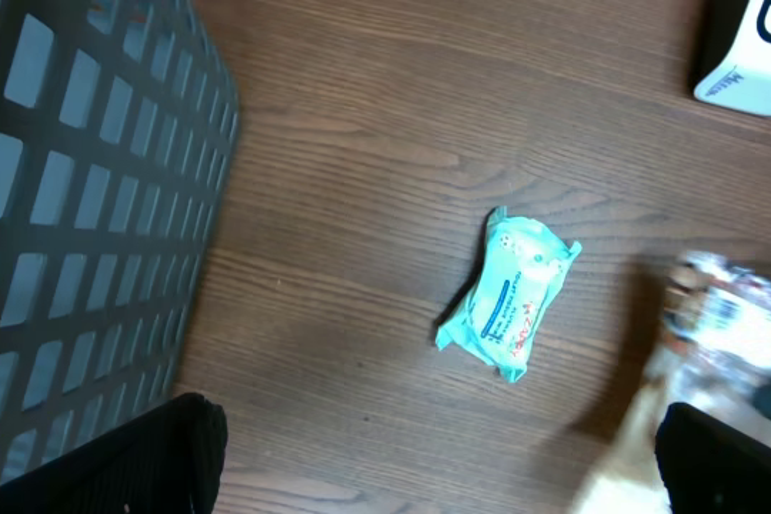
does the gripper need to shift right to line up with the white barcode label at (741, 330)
Yes

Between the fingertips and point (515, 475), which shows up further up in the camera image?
The fingertips

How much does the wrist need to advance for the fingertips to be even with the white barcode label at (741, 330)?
20.2cm

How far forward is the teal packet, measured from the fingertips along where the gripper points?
22.4cm

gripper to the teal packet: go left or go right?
Right

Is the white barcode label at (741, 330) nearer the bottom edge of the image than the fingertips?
No

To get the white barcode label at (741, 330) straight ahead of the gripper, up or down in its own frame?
Down

